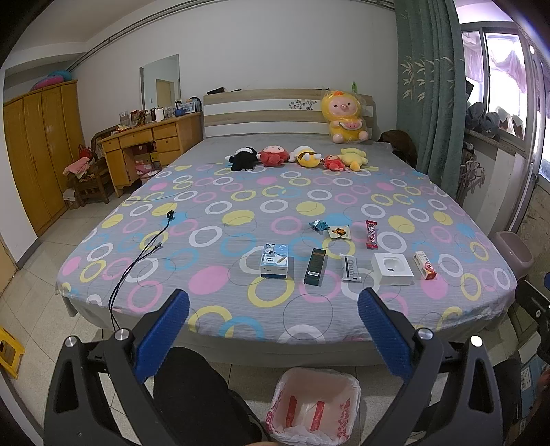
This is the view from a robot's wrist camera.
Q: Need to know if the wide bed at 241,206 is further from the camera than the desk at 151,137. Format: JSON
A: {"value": false}
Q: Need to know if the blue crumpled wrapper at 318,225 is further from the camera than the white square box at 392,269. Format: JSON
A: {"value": true}
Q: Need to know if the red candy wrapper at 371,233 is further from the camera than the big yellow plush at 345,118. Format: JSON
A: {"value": false}
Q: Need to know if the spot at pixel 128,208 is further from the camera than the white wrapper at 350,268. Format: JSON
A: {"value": true}
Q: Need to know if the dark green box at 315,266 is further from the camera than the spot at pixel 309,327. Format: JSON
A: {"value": true}
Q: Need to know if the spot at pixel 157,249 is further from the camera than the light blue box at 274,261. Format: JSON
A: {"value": true}
